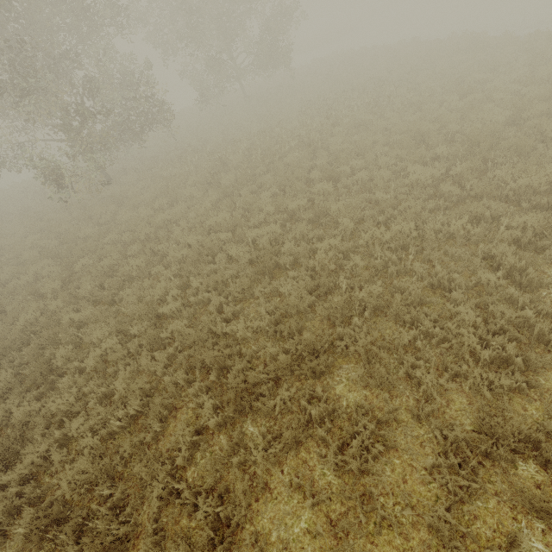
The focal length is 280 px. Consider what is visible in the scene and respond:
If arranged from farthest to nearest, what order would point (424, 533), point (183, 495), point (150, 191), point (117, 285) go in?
point (150, 191)
point (117, 285)
point (183, 495)
point (424, 533)

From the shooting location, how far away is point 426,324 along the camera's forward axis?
457 centimetres

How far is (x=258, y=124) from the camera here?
17312 mm

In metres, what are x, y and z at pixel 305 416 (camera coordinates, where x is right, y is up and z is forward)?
(0.45, -2.11, 4.15)

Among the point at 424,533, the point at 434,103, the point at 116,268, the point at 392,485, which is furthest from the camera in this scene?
the point at 434,103

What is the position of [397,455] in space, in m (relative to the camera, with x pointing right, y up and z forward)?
(1.60, -2.37, 3.64)

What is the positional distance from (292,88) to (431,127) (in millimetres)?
18157

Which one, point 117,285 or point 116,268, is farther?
point 116,268

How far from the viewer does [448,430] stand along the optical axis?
3637mm

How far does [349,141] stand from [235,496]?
39.9 ft

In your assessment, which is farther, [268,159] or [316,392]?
[268,159]

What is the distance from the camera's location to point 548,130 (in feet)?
24.0

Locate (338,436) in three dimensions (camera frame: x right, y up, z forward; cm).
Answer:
(92, -237, 406)

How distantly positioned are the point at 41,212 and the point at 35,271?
8908mm

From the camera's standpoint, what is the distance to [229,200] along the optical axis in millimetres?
10109

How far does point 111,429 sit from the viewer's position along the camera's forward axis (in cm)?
500

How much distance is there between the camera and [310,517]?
3502 millimetres

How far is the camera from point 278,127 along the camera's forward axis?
47.5 feet

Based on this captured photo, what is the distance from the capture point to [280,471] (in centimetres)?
396

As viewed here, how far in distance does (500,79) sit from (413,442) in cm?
1449

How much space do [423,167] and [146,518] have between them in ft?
32.9

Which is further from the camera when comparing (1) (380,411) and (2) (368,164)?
(2) (368,164)
